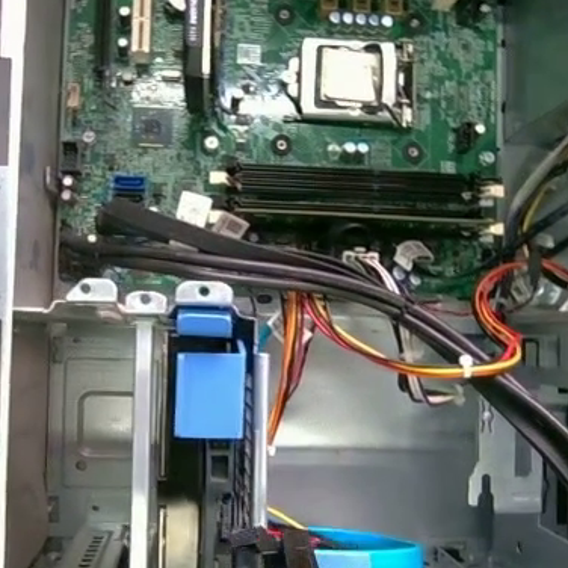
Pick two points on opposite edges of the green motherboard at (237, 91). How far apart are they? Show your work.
Actual span ≈ 24.6 cm
Opposite edges: (62, 91), (497, 91)
Span in pixels = 497 − 62 = 435 px
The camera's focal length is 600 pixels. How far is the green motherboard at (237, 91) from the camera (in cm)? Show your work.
Distance = focal length × actual span ÷ span in pixels = 600 × 24.6 ÷ 435 = 33.9 cm
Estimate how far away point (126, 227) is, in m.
0.27
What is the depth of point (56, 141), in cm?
31.4
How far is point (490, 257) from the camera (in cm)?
33.1
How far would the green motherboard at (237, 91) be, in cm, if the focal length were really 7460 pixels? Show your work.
Distance = focal length × actual span ÷ span in pixels = 7460 × 24.6 ÷ 435 = 421.9 cm
